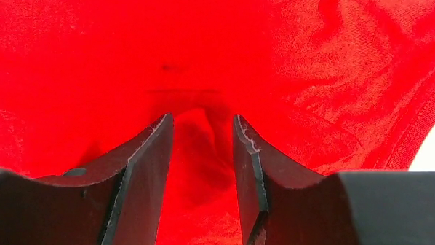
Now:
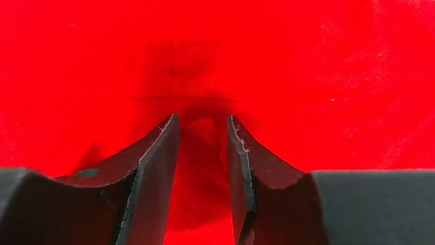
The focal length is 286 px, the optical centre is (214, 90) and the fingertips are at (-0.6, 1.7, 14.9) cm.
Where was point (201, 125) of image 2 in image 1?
[195, 115]
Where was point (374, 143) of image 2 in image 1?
[355, 128]
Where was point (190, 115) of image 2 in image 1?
[184, 107]
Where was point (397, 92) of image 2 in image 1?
[372, 78]
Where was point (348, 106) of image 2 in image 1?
[327, 93]
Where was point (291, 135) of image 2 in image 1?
[277, 123]
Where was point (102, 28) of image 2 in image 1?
[99, 30]
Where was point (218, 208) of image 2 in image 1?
[214, 191]
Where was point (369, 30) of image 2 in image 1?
[341, 22]
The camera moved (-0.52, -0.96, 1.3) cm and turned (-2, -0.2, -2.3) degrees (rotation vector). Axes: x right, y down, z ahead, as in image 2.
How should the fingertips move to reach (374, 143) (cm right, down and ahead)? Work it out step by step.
Same point in image 1: (355, 128)
Lens distortion: small
With the camera's turn undone = (355, 128) rotated by (2, 0.2, 2.3) degrees = (354, 124)
Shift in x = 354 − 374 = -20 px
Pixels from centre = 354 − 214 = 140 px
Depth = (focal length × move right − pixels from centre × move ahead) / shift = (286 × (-0.52) − 140 × 1.3) / (-20) = (-148.72 − 182) / (-20) = -330.72 / (-20) = 16.5 cm
Right of the camera = (x − centre x) × depth / focal length = (374 − 214) × 16.5 / 286 = 9.2 cm
Down from the camera = (y − centre y) × depth / focal length = (143 − 90) × 16.5 / 286 = 3.1 cm
From the fingertips = (right, down, depth) − fingertips = (9.2, 3.1, 16.5) − (-0.6, 1.7, 14.9) = (9.8, 1.4, 1.6) cm
Would the fingertips close on that exact spot? no
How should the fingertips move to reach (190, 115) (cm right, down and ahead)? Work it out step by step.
Same point in image 1: (184, 107)
Lens distortion: small
With the camera's turn undone = (184, 107) rotated by (2, 0.2, 2.3) degrees = (185, 96)
Shift in y = 96 − 115 = -19 px
Pixels from centre = 96 − 90 = 6 px
Depth = (focal length × move down − pixels from centre × move ahead) / shift = (286 × (-0.96) − 6 × 1.3) / (-19) = (-274.56 − 7.8) / (-19) = -282.36 / (-19) = 14.9 cm
Right of the camera = (x − centre x) × depth / focal length = (190 − 214) × 14.9 / 286 = -1.3 cm
Down from the camera = (y − centre y) × depth / focal length = (115 − 90) × 14.9 / 286 = 1.3 cm
From the fingertips = (right, down, depth) − fingertips = (-1.3, 1.3, 14.9) − (-0.6, 1.7, 14.9) = (-0.7, -0.4, 0.0) cm
Would the fingertips close on that exact spot? yes
